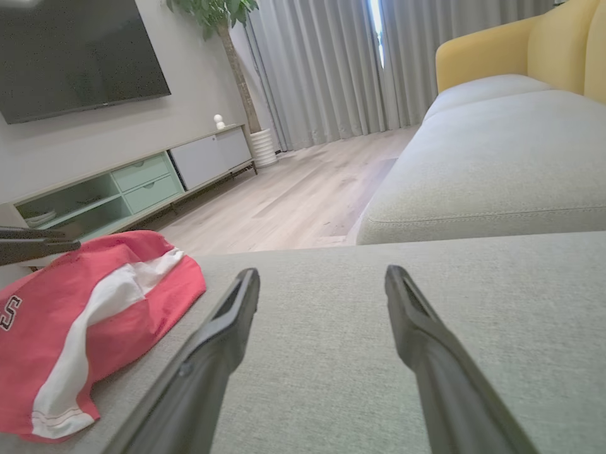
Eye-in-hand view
Find the distance between the TV cabinet seen at <122, 190> and the spot at <464, 42>. [millimetres] Roughly is fine. Number only. Answer: 2563
Find the distance between the garment seen at <71, 315> and the spot at <433, 89>. [millimetres] Roughly is fine. Number only. Answer: 3616
Find the distance between the spot at <488, 282> and the spot at <323, 234>. [millimetres] Roughly is fine. Number only. Answer: 1144
Find the distance between the spot at <81, 282> and the spot at <545, 278>. [millimetres] Roughly is fine. Number only. Answer: 387
What's the distance to the garment seen at <71, 315> from the camera position (millimetres)? Roughly is fine. Number only. Answer: 254
is the TV cabinet seen at <122, 190> closer than 3600 mm to the camera
Reply YES or NO. Answer: YES
